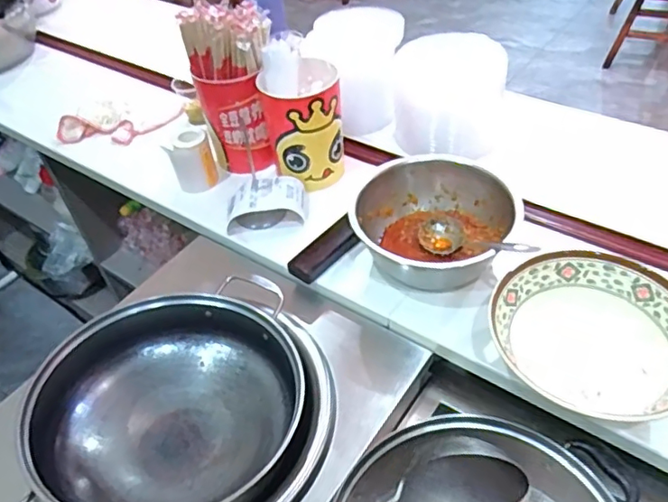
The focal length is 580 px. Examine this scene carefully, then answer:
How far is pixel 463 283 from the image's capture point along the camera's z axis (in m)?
0.73

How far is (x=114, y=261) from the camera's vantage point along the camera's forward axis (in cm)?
144.4

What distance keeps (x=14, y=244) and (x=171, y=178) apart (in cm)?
141.8

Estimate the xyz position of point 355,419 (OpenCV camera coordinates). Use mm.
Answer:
(24, 189, 649)

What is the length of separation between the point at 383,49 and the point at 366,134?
0.14m

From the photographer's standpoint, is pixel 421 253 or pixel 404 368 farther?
pixel 421 253

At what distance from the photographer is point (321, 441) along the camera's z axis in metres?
0.63

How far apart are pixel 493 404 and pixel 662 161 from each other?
53.0cm

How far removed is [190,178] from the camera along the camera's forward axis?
0.93 m

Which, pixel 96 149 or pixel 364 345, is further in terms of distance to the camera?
pixel 96 149

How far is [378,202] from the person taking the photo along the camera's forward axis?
2.606 feet

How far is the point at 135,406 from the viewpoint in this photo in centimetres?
71.3

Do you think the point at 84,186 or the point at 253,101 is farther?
the point at 84,186

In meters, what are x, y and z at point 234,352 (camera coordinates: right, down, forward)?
(-0.130, 0.132, 0.753)

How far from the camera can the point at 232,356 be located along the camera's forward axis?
75.0cm

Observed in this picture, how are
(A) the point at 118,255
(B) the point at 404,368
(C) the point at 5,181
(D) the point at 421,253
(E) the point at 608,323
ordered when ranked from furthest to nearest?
(C) the point at 5,181, (A) the point at 118,255, (D) the point at 421,253, (B) the point at 404,368, (E) the point at 608,323

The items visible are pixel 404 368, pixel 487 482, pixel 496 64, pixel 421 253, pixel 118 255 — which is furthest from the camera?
pixel 118 255

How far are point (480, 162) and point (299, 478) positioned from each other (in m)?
0.58

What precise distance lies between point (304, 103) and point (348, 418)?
0.43 meters

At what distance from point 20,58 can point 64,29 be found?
283 mm

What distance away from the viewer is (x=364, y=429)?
2.095 ft

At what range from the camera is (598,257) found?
66.6cm

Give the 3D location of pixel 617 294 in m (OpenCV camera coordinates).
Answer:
(0.322, 0.050, 0.657)
